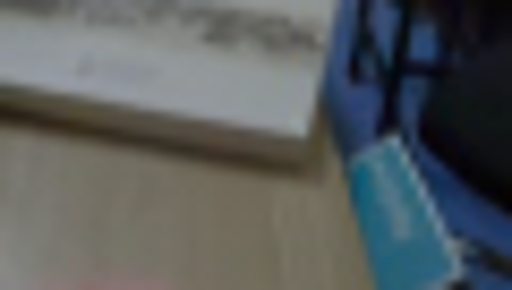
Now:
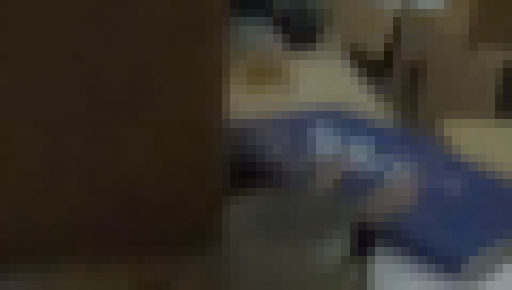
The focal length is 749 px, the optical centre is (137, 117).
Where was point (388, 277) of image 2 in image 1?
out of view
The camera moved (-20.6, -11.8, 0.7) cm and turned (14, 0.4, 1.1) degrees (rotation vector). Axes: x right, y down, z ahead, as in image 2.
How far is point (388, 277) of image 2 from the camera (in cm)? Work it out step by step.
In image 1: out of view, so can't triangulate
Depth ≈ 49.2 cm
